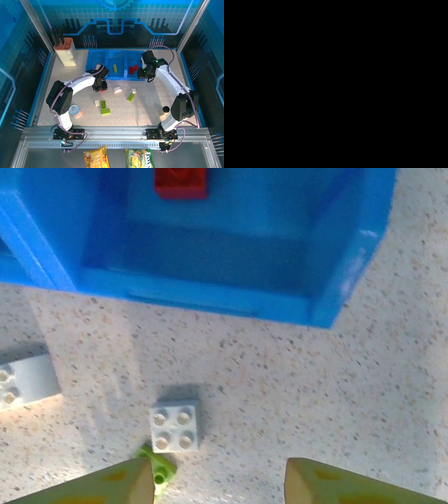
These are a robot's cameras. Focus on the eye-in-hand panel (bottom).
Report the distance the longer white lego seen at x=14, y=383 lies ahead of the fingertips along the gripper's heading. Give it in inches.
About 5.4 in.

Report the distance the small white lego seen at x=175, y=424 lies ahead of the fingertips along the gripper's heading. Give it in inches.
About 4.6 in.

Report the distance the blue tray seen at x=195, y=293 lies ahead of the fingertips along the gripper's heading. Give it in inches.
About 4.5 in.

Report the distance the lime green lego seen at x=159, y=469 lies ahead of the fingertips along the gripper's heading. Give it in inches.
About 4.5 in.

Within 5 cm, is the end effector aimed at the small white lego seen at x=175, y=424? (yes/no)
No.

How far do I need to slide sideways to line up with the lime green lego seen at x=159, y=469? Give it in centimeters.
Left: 4.0 cm.

